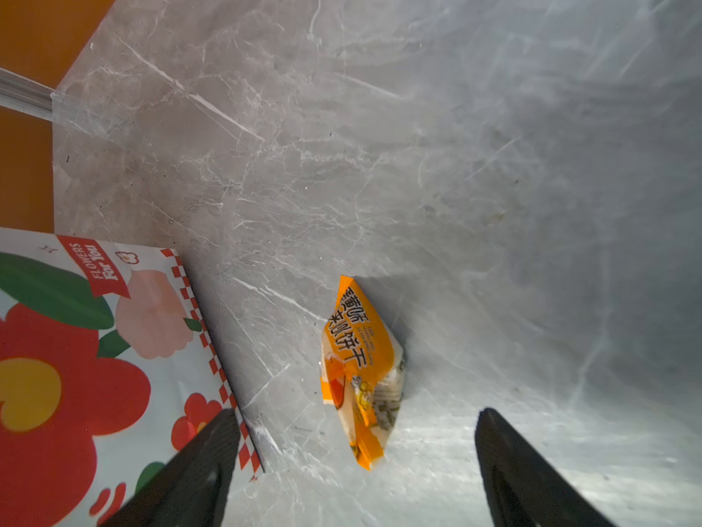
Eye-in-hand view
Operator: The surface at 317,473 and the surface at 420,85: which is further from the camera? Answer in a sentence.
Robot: Seen from the camera, of the surface at 317,473 and the surface at 420,85 the further one is the surface at 317,473.
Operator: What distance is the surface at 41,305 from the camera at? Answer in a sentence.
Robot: The camera is separated from the surface at 41,305 by 0.156 m.
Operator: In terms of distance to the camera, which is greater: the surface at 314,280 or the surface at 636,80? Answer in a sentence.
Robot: From the camera's viewpoint, the farther of the surface at 314,280 and the surface at 636,80 is the surface at 314,280.
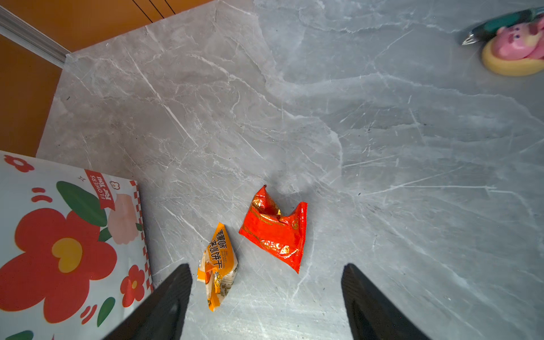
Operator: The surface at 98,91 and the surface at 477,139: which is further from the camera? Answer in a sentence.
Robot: Seen from the camera, of the surface at 98,91 and the surface at 477,139 the further one is the surface at 98,91.
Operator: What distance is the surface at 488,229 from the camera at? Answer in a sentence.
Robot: The camera is separated from the surface at 488,229 by 0.201 m.
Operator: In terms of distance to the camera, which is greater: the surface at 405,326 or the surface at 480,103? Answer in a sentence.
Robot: From the camera's viewpoint, the farther of the surface at 405,326 and the surface at 480,103 is the surface at 480,103.
